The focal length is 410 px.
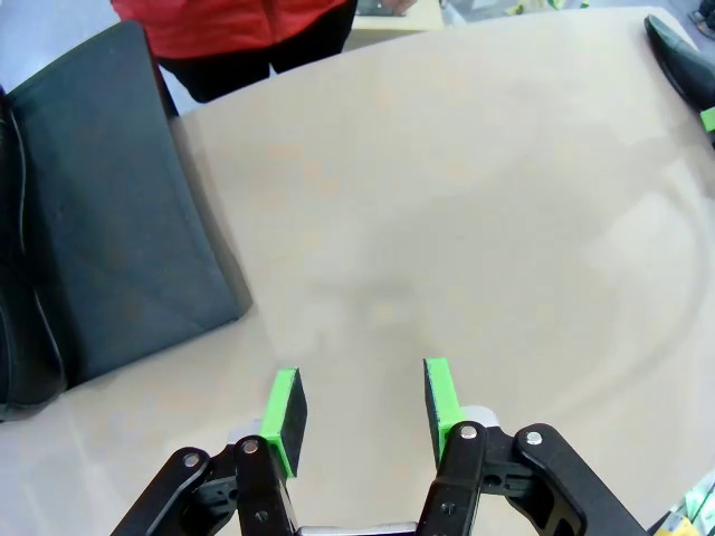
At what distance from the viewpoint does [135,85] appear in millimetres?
241

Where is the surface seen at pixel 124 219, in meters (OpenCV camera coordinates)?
(-0.163, -0.038, 0.249)

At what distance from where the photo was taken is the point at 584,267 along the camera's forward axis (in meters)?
0.341

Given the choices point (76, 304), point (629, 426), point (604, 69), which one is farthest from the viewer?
point (604, 69)

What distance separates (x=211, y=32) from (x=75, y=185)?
1.120 ft

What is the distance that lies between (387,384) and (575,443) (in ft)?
0.623

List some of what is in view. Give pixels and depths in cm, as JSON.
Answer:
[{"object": "black stand", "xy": [111, 223], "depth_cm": 24.8}]

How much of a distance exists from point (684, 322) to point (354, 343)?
14.03 inches

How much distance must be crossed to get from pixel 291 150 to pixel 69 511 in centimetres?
42.5

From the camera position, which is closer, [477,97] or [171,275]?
[171,275]

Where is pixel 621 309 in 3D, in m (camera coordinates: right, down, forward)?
(0.256, 0.035, 0.335)

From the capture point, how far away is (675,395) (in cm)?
32.3

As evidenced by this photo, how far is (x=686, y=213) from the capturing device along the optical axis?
356 mm

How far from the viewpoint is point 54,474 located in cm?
28.8

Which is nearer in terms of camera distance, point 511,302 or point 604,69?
point 511,302

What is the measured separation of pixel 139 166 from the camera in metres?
0.248

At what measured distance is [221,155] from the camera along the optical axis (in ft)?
1.127

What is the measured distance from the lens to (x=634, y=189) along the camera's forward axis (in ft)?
1.169
